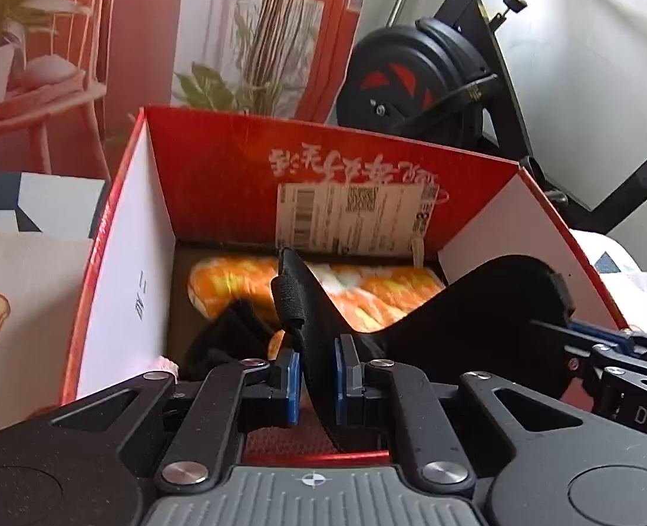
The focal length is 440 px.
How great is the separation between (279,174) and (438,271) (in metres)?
0.17

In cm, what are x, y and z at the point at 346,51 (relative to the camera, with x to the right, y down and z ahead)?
(4.6, -40.4, 77.5)

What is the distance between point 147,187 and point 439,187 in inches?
8.32

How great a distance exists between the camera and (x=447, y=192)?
0.33 meters

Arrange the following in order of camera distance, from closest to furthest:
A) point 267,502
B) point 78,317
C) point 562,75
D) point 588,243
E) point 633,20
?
point 267,502, point 78,317, point 588,243, point 633,20, point 562,75

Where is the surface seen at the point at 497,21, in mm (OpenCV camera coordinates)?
(367, -498, 770)

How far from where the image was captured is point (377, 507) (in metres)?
0.06

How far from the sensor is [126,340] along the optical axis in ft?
0.61

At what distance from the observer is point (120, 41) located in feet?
1.72

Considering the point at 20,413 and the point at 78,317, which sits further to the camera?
the point at 20,413

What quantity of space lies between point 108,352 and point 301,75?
0.70 meters

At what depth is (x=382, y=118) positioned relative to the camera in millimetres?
1025

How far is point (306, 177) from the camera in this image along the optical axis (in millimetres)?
302

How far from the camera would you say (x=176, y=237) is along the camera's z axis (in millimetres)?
321

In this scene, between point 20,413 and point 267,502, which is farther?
point 20,413

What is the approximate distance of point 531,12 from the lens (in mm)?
904

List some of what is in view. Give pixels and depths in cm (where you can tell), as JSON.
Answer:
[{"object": "black padded eye mask", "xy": [488, 312]}, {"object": "orange plush roll", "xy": [382, 295], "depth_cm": 31.5}, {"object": "exercise bike", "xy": [471, 65], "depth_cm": 83.6}, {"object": "open red cardboard box", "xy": [217, 159], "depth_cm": 28.2}]

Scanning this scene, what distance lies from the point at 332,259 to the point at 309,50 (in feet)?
1.72
